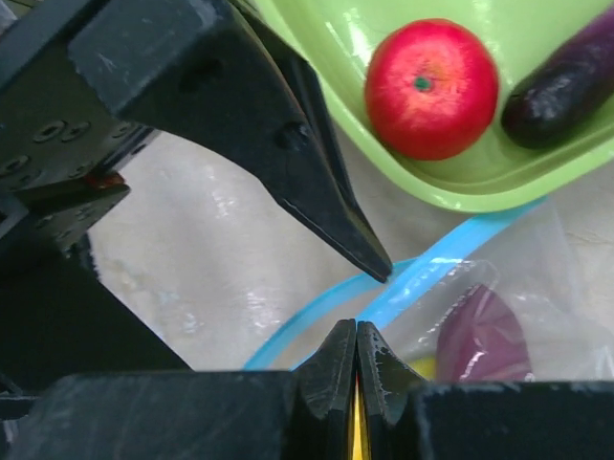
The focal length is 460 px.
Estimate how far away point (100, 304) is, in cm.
16.4
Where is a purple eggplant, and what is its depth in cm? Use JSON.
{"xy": [588, 67], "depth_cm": 25.1}
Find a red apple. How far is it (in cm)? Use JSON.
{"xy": [434, 82], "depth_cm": 22.7}
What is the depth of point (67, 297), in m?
0.15
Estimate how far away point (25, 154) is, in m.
0.09
